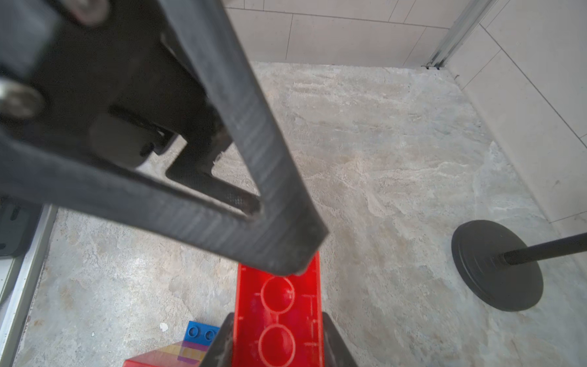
- the spot at (384, 217) distance from viewpoint: 33 centimetres.
- depth at the spot at (367, 223): 32 centimetres.
- camera proximity the spot at (341, 208) vs the spot at (325, 125): The spot at (341, 208).
- depth reading for the spot at (461, 304): 29 centimetres.
- the spot at (483, 287) camera depth: 30 centimetres.
- the spot at (330, 354) camera distance: 7 centimetres.
